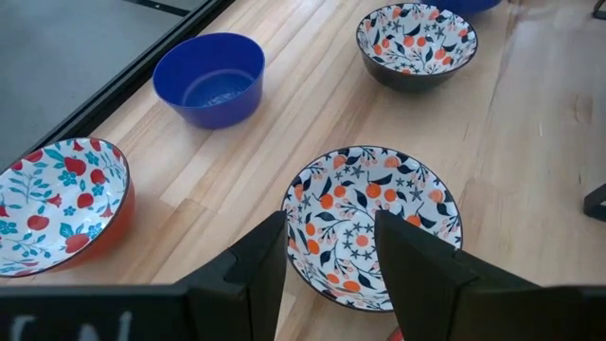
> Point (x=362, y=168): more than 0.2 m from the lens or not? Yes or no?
Yes.
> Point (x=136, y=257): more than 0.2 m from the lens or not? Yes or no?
Yes.
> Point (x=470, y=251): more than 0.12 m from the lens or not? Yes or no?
Yes.
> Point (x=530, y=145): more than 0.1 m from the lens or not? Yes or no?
Yes.
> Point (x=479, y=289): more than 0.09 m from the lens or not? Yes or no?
No.
